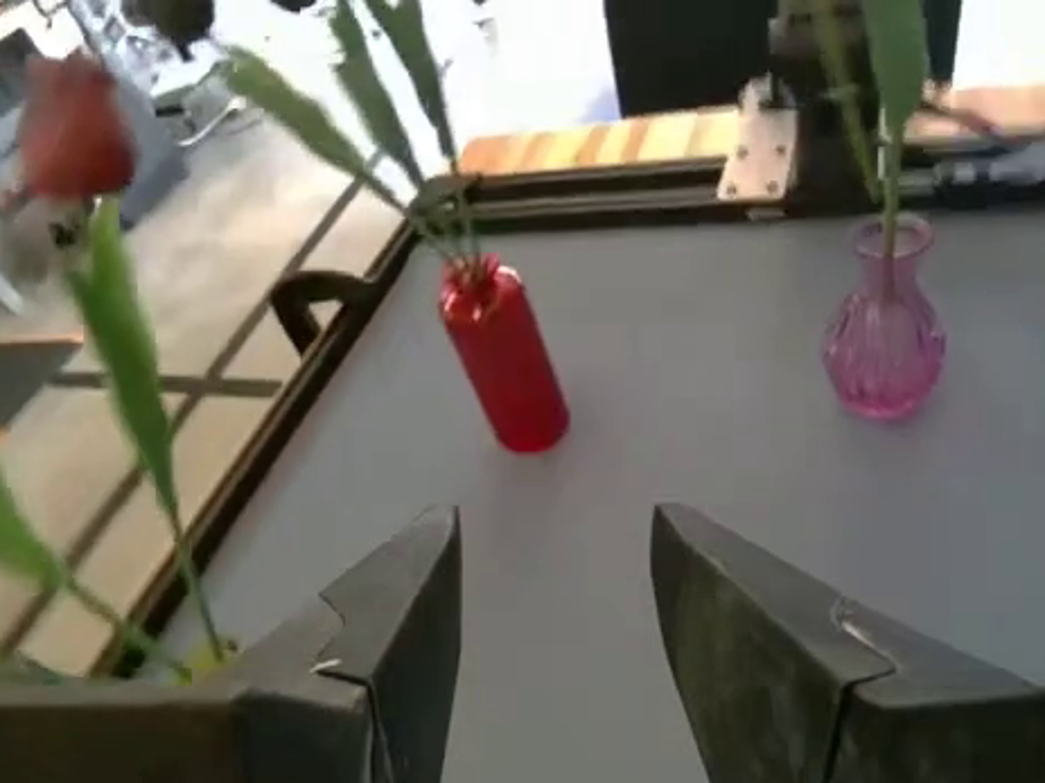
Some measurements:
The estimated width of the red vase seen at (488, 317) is 0.048m.
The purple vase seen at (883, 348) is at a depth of 0.373m.
